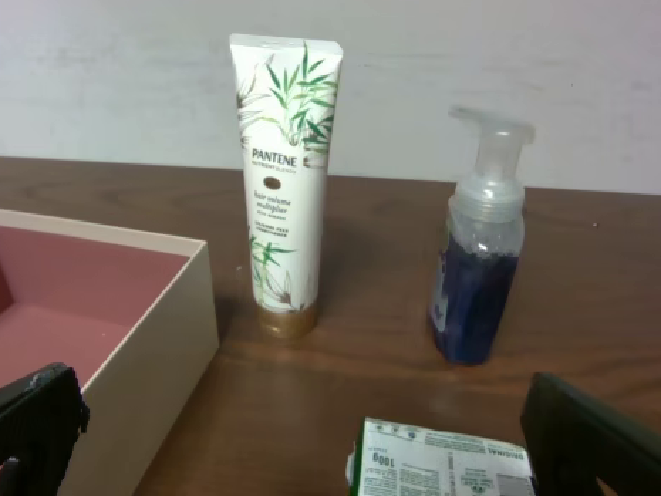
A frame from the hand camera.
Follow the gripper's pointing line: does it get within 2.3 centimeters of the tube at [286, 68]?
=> No
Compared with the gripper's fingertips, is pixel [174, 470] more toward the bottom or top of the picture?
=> Bottom
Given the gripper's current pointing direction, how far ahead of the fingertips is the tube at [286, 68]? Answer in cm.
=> 21.3 centimeters
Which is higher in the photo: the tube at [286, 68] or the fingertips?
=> The tube at [286, 68]
